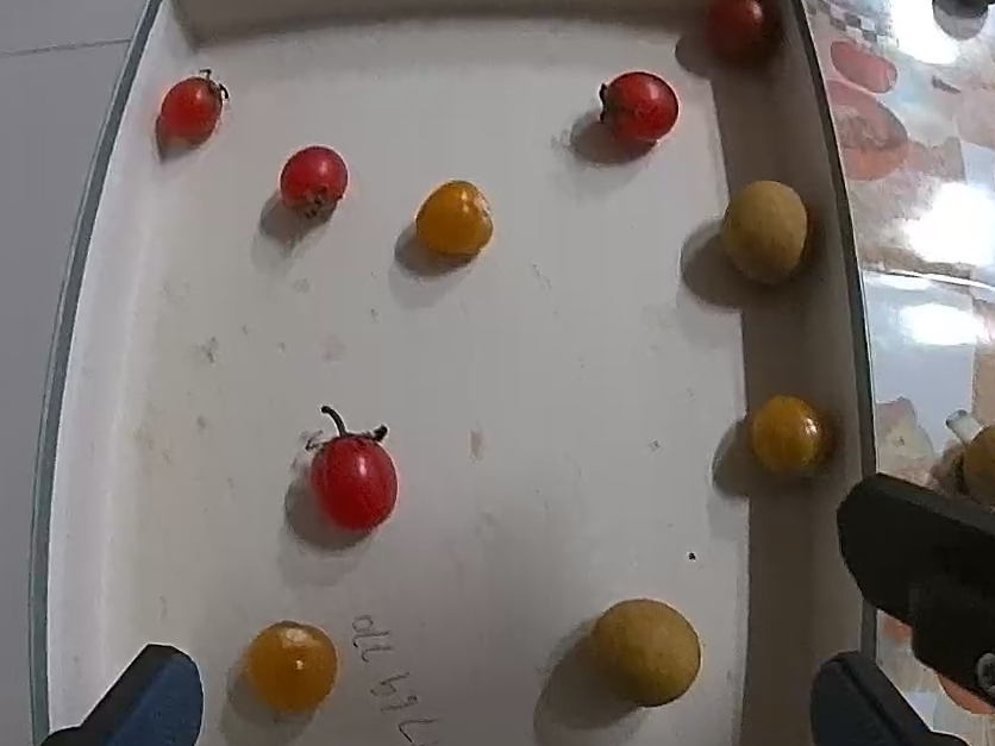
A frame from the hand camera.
Prompt: Which should a helper touch first if told to work through the objects from right to left in this photo, the yellow tomato at pixel x=291, y=668 or the longan? Format: JSON
Response: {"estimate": "the longan"}

Prompt: Would nudging the longan leftward in the camera's view give it more room from the yellow tomato at pixel x=291, y=668? Format: JSON
Response: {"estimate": "no"}

